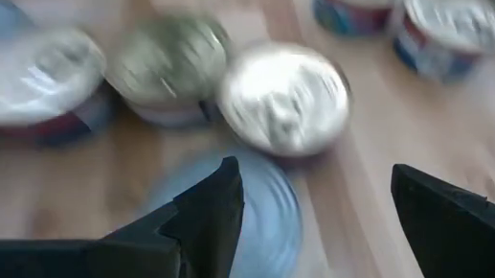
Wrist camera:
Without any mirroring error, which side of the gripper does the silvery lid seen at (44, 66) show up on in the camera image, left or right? left
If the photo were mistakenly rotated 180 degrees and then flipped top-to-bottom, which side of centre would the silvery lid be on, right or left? right
